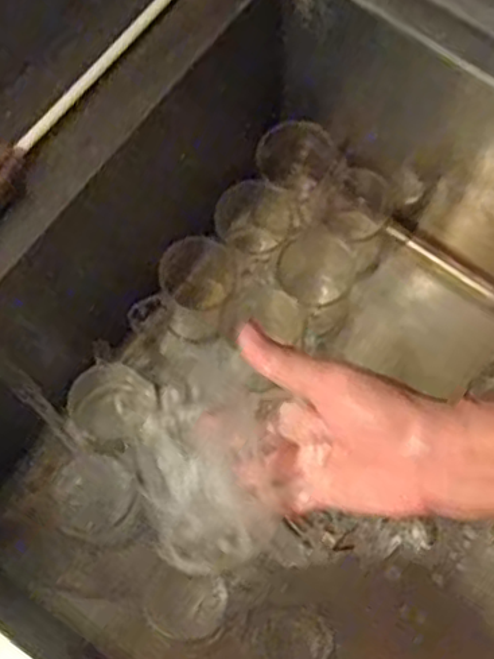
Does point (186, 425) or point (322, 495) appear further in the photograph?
point (322, 495)

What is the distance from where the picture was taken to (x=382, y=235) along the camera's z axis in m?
0.856

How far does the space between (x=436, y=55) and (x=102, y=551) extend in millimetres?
501

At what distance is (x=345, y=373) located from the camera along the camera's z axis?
16.20 inches

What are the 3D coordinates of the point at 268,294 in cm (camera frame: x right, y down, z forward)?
(1.9, -3.0, 76.2)

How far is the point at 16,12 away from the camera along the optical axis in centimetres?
57.1

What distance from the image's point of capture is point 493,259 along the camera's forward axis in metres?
0.796

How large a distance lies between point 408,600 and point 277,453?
34.2cm

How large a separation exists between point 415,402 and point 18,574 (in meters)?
0.454

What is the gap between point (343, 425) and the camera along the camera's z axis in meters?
0.416

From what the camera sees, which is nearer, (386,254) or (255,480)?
(255,480)

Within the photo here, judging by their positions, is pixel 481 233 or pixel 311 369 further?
pixel 481 233

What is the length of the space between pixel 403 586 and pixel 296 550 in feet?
0.342

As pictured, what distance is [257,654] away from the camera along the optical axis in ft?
2.265

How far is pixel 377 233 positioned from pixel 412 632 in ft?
1.262

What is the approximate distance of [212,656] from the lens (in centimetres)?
68.4

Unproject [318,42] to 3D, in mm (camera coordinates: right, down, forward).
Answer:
(58, -228, 713)

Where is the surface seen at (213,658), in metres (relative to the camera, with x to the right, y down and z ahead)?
(-0.030, 0.289, 0.685)

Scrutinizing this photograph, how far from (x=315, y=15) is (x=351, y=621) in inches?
20.09

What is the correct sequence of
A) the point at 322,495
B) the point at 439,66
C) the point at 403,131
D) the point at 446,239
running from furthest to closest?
the point at 446,239 > the point at 403,131 > the point at 439,66 > the point at 322,495

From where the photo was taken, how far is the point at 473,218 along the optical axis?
775 mm

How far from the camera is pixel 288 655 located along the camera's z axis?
694 millimetres

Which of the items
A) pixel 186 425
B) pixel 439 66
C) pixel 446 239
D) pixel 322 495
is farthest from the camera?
pixel 446 239
